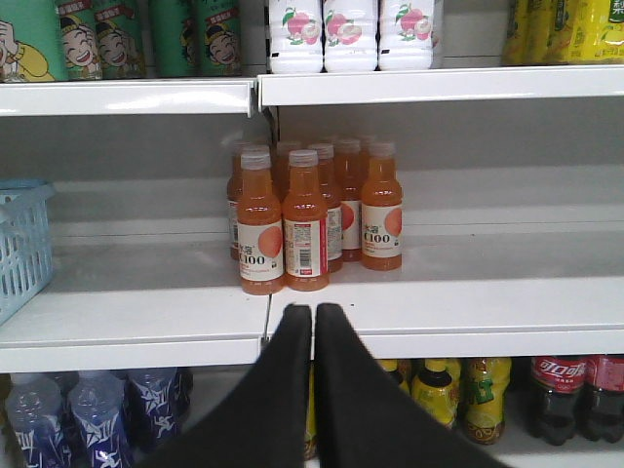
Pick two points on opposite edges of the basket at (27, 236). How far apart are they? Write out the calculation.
Actual span ≈ 18.1 cm
Opposite edges: (27, 179), (27, 301)
Apparent span = 301 − 179 = 122 px
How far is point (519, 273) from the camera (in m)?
0.727
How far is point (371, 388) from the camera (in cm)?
7.9
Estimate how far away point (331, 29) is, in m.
0.555
